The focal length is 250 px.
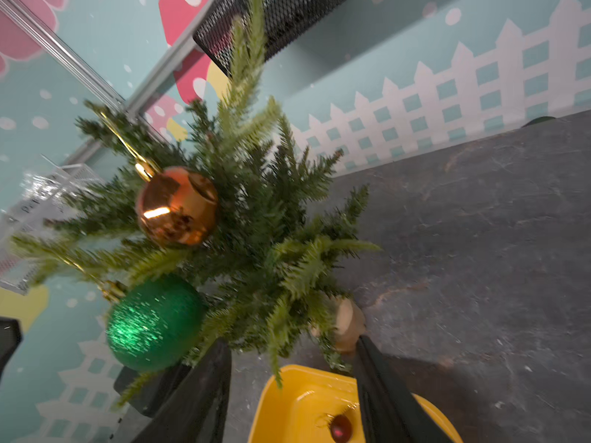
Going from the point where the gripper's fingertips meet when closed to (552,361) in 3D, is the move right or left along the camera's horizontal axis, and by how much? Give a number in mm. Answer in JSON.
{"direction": "right", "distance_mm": 266}

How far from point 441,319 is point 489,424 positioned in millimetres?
107

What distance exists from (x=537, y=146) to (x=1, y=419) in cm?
112.8

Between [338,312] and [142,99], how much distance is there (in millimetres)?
731

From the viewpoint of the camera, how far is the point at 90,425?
635 millimetres

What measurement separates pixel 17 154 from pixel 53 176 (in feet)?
0.38

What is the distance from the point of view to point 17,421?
1.781ft

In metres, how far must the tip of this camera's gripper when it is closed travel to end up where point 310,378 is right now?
0.29

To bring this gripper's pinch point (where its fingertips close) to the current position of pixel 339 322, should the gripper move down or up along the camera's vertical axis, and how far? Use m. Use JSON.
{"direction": "down", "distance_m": 0.086}

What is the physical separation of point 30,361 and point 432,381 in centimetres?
81.6

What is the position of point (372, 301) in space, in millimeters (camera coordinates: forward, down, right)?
(409, 122, 126)

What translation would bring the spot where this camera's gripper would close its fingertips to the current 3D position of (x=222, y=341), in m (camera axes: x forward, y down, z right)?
(-0.004, -0.007, -0.027)

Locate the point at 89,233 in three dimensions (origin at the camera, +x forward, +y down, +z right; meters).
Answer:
(0.170, 0.008, -0.142)

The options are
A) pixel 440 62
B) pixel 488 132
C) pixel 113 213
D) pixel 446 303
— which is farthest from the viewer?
pixel 488 132

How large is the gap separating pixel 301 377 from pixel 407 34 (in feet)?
1.77

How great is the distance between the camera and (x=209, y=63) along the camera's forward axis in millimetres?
574

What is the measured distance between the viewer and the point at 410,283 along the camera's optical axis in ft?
1.28

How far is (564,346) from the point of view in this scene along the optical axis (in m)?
0.26

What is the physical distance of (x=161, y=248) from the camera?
0.16 meters

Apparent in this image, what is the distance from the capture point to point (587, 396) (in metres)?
0.24

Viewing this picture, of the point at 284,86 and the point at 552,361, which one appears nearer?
the point at 552,361

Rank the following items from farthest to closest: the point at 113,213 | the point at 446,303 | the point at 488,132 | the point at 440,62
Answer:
1. the point at 488,132
2. the point at 440,62
3. the point at 446,303
4. the point at 113,213

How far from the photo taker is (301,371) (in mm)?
339

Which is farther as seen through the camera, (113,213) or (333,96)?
(333,96)

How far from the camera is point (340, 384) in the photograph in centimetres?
31.3

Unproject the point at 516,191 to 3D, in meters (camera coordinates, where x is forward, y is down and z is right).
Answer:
(0.376, -0.043, 0.336)

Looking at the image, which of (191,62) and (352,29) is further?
(191,62)
